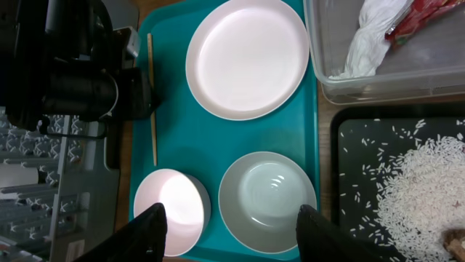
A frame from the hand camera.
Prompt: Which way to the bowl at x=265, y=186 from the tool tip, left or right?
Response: right

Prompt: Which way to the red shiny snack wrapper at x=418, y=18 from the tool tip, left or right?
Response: right

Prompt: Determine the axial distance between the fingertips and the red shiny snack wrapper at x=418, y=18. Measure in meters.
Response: about 0.208 m

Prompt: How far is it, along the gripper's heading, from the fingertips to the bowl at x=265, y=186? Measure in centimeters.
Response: about 19.0 cm

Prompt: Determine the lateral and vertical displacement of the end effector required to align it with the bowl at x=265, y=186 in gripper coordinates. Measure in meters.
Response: right 0.047 m; down 0.133 m

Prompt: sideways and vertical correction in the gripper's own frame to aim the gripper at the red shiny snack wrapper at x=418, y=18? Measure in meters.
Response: right 0.202 m; up 0.076 m

